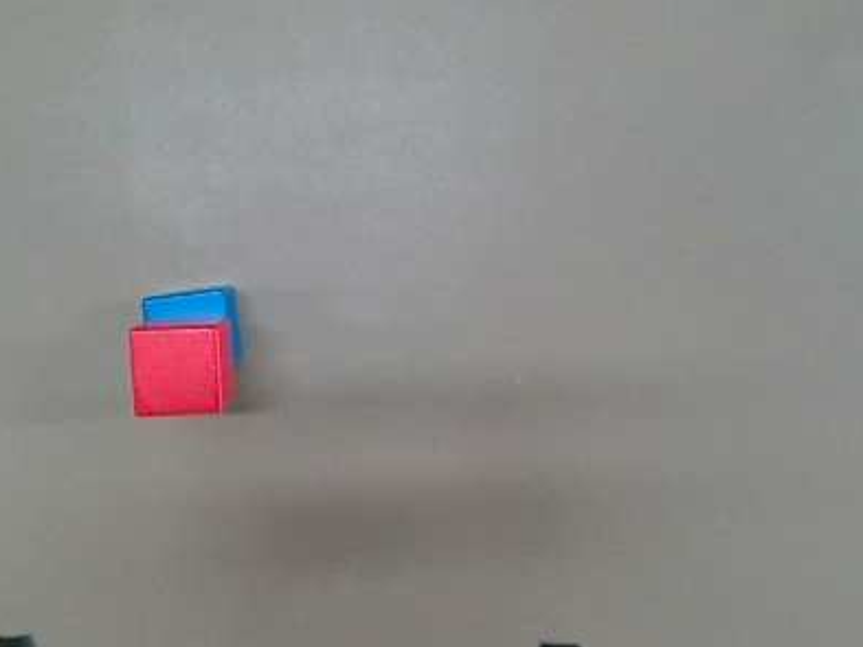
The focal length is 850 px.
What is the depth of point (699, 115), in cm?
54.2
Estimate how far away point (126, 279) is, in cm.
55.5
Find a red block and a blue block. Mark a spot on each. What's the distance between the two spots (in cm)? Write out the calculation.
Red block: at (181, 360), depth: about 46.2 cm
Blue block: at (216, 303), depth: about 51.3 cm
Difference in the image plane: about 3.6 cm
Depth difference = 51.3 - 46.2 = 5.1 cm
Straight-line distance = sqrt(difference in the image plane^2 + depth difference^2) = sqrt(3.6^2 + 5.1^2) = 6.2 cm
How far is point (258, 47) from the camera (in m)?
0.54
